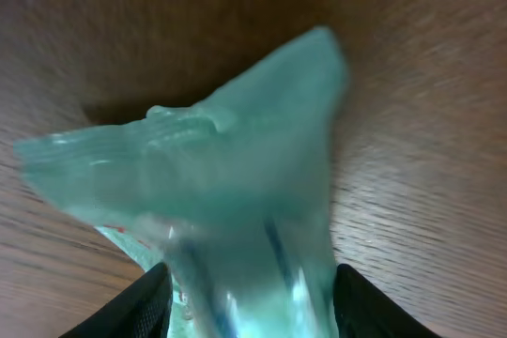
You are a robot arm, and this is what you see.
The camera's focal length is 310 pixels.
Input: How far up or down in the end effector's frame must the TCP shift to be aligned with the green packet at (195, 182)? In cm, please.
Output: up: 2.9 cm
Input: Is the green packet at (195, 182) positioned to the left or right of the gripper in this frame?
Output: left
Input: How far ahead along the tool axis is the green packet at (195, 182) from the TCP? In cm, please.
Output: 0.9 cm
